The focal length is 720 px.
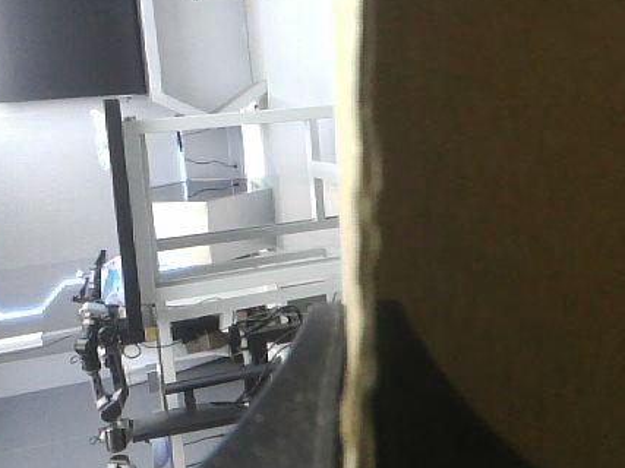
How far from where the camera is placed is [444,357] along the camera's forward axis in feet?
0.383

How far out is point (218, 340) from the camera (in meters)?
3.481

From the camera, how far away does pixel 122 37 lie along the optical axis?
15.781 ft

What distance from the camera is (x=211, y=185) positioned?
18.288 ft

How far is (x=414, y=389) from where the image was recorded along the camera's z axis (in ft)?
0.292

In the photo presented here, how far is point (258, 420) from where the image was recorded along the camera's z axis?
84 mm

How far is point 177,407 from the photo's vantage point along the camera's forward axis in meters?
2.800

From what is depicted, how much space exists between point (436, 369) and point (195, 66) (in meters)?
5.220

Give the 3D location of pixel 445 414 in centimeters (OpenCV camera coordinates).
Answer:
(1.5, 2.0, 8.3)

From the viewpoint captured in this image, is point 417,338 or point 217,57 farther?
point 217,57

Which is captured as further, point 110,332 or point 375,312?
point 110,332

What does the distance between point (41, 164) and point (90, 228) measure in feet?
1.660

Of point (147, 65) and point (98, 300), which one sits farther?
point (147, 65)

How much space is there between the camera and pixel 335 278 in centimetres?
312.4

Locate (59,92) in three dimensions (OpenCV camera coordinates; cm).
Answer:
(-164.5, -92.6, 476.6)

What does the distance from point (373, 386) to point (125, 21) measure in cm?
508.8

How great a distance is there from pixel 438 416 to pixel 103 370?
290.6 centimetres

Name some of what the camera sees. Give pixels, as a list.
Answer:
- board (590,144)
